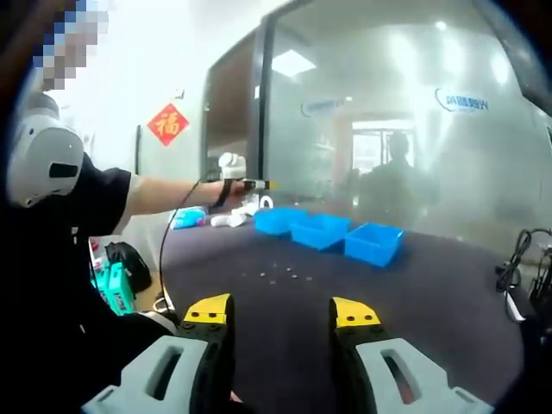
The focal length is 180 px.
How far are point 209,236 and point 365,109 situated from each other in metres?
0.753

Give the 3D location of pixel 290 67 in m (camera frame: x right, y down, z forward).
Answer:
(0.025, -0.828, 0.800)

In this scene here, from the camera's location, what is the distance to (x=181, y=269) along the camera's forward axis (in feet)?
1.072

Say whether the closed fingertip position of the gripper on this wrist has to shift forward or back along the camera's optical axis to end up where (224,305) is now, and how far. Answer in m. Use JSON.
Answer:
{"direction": "back", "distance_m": 0.042}

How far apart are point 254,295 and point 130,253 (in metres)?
1.590

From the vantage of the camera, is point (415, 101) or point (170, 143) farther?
point (170, 143)

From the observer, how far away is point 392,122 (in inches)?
21.57

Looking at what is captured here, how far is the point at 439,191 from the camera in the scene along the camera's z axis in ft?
1.567

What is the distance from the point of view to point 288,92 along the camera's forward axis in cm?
84.9

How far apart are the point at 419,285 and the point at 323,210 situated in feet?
1.999

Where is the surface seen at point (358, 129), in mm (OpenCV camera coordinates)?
(297, -342, 654)

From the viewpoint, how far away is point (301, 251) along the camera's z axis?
449mm

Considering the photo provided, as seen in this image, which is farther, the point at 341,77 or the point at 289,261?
the point at 341,77

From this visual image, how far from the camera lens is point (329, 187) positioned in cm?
79.9

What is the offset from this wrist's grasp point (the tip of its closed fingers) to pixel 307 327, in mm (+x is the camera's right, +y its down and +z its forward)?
(17, 92, 74)

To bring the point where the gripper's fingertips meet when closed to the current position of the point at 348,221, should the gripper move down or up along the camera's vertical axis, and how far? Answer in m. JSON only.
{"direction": "up", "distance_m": 0.031}

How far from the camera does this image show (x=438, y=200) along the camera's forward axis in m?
0.485

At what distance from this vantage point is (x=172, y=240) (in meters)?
0.485

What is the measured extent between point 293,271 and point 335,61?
2.978ft

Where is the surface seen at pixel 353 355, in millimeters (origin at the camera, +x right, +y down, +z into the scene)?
(25, 53, 50)

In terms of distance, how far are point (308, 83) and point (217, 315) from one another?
0.994 m

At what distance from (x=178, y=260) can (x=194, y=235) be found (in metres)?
0.178

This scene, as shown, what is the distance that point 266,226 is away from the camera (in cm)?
58.1

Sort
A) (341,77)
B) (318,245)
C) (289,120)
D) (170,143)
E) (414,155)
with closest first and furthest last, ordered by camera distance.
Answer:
(318,245) < (414,155) < (341,77) < (289,120) < (170,143)

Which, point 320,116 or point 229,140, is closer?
point 320,116

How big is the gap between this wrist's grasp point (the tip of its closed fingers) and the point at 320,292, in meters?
0.176

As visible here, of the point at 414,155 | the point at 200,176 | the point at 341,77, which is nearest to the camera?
the point at 414,155
